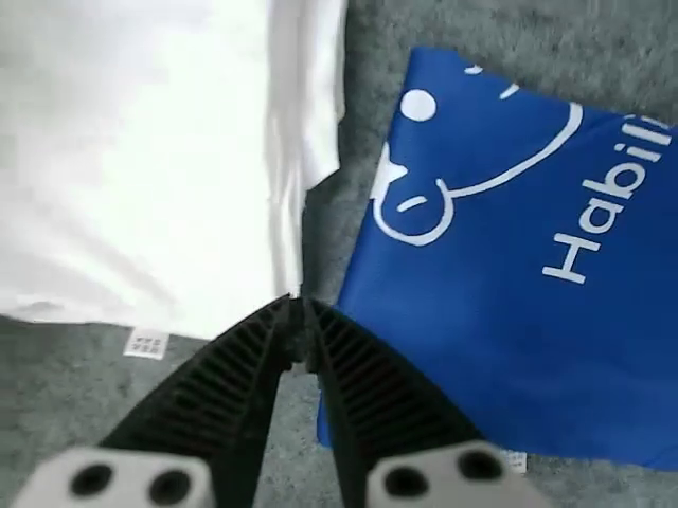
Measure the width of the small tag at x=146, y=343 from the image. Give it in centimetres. Roughly 1.7 cm.
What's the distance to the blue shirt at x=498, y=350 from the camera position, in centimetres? It's 19.2 cm away.
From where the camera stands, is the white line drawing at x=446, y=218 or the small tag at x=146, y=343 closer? The white line drawing is nearer the lens.
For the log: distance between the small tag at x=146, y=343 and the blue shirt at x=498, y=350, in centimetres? My estimate is 14.5 cm.
